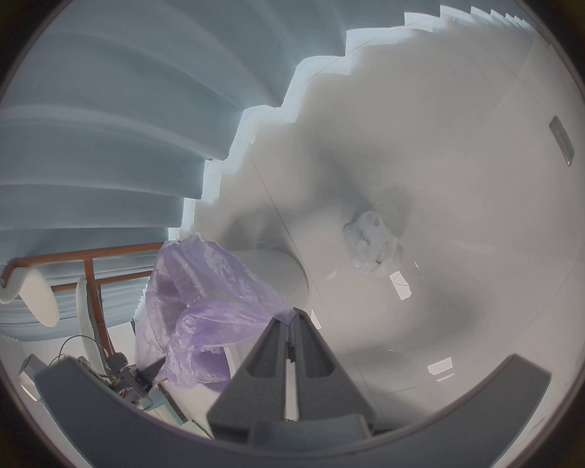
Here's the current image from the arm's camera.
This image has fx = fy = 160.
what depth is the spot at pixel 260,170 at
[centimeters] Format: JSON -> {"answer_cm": 39.2}
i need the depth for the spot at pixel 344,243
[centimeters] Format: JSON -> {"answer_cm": 30.3}
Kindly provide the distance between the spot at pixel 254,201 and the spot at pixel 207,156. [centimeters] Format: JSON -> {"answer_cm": 19.8}
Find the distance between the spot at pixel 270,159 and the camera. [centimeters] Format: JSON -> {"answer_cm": 37.5}
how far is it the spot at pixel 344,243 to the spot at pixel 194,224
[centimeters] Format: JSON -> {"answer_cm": 55.1}
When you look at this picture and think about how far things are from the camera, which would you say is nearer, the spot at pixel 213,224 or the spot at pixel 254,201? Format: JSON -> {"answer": "spot at pixel 254,201"}
